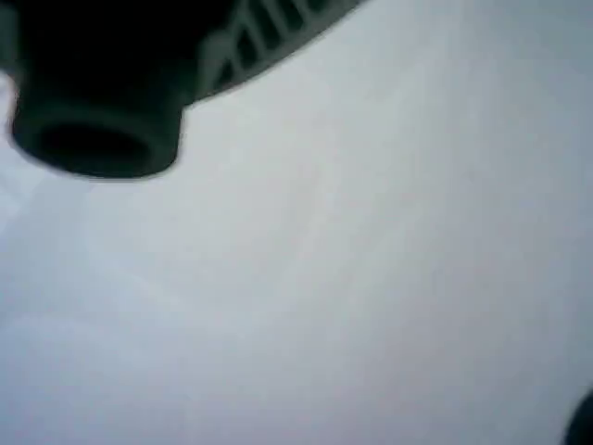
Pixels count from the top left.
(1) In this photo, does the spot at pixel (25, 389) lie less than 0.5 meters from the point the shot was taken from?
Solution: Yep
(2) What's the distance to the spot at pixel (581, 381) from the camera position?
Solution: About 27.4 centimeters
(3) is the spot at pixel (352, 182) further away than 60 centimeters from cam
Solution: Nope
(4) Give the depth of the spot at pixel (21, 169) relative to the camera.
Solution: About 24.3 centimeters
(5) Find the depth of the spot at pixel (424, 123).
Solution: About 25.0 centimeters
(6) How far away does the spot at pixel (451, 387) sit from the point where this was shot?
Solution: About 26.9 centimeters
